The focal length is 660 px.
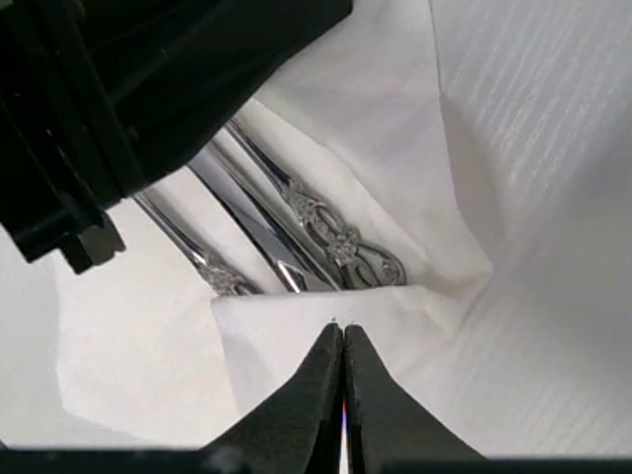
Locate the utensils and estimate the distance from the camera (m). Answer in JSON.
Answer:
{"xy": [306, 221], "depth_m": 0.201}

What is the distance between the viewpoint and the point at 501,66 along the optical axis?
6.28 inches

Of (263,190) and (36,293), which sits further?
(36,293)

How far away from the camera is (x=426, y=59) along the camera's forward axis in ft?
0.560

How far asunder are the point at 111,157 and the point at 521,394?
0.115 meters

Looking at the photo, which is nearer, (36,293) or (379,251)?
(379,251)

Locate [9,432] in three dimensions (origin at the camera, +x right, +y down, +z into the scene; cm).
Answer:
(-15.4, 9.9, 33.5)

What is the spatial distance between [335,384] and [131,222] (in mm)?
162

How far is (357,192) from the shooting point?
189 millimetres

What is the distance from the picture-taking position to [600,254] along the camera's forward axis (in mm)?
151

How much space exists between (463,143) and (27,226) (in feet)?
0.342

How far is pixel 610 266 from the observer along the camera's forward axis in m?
0.150

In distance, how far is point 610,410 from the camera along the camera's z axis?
155 mm

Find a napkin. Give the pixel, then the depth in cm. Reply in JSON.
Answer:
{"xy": [384, 115], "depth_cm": 18.0}

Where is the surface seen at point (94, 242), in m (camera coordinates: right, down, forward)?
(-0.039, 0.001, 0.119)

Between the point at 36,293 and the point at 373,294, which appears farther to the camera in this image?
the point at 36,293

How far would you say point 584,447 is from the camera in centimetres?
16.0

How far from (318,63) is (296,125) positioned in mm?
19

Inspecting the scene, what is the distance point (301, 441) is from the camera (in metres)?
0.083
